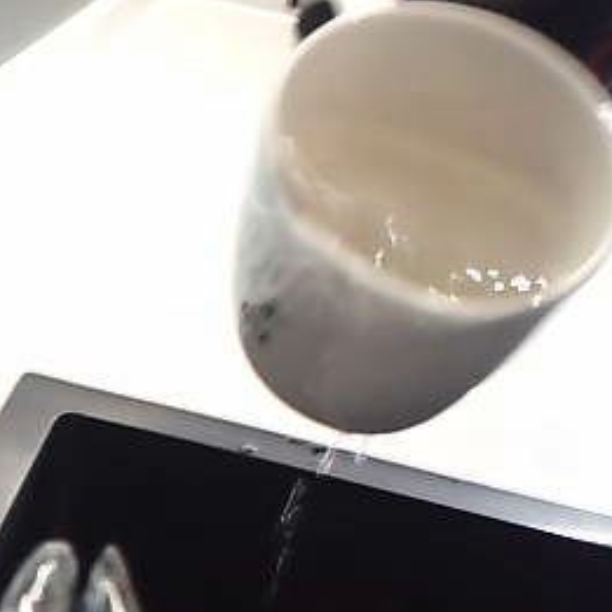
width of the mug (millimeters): 83
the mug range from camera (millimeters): 271
